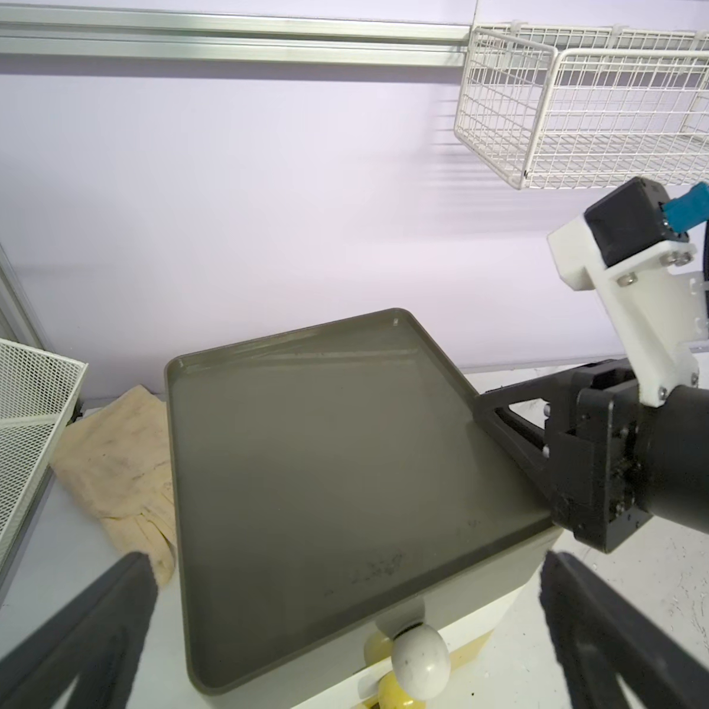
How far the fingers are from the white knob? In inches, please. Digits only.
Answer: 5.3
